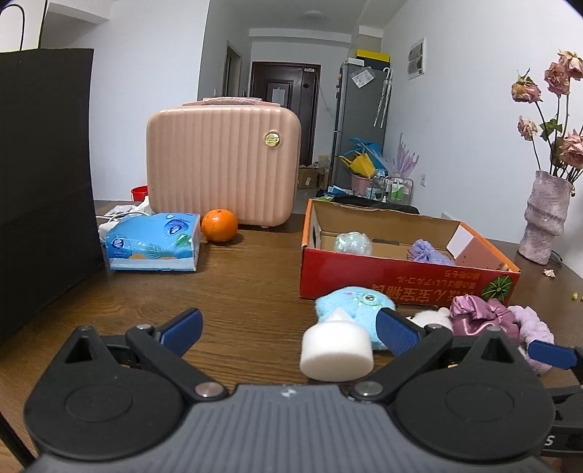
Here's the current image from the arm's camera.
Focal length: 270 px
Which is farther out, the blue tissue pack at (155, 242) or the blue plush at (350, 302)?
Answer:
The blue tissue pack
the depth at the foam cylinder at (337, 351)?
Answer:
19.2 cm
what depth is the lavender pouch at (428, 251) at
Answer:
40.5 cm
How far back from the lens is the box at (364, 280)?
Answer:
31.7 cm
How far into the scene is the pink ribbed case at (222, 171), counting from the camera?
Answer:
48.4 cm
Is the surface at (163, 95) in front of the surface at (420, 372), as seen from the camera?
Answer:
No
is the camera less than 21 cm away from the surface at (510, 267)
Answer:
No
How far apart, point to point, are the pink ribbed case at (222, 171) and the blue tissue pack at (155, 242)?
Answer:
20.2 cm
